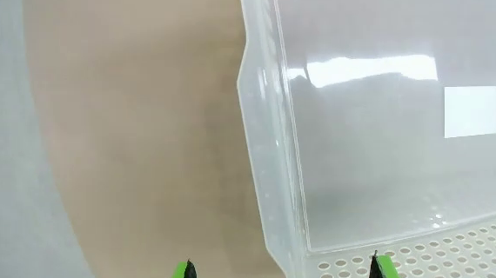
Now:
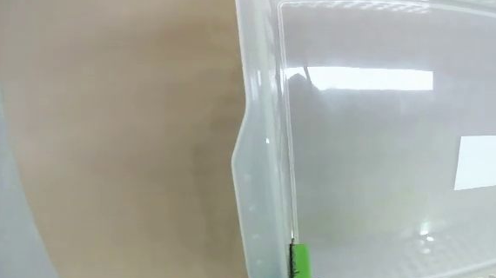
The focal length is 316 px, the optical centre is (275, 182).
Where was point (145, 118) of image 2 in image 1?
[161, 83]
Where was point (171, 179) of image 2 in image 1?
[185, 136]
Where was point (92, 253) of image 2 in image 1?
[112, 216]
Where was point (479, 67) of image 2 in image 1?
[454, 24]
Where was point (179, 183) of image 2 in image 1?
[193, 140]
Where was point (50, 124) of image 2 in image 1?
[75, 96]
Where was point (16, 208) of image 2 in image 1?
[40, 180]
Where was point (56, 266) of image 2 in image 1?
[77, 234]
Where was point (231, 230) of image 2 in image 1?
[240, 182]
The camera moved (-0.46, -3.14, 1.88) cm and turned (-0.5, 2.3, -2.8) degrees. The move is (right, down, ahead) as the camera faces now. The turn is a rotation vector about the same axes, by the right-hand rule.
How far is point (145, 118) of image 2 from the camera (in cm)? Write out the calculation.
In image 1: (161, 83)
Lens distortion: too large to triangulate
Depth ≈ 15.6 cm
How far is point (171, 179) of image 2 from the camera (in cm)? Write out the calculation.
In image 1: (185, 136)
Lens distortion: small
Corrected for the turn = (185, 136) rotated by (0.5, -2.3, 2.8) degrees = (173, 128)
Shift in y = 128 − 179 = -51 px
Pixels from centre = 128 − 182 = -54 px
Depth = (focal length × move down − pixels from centre × move ahead) ÷ shift = (316 × (-3.14) − (-54) × 1.88) ÷ (-51) = (-992.24 − (-101.52)) ÷ (-51) = -890.72 ÷ (-51) = 17.5 cm
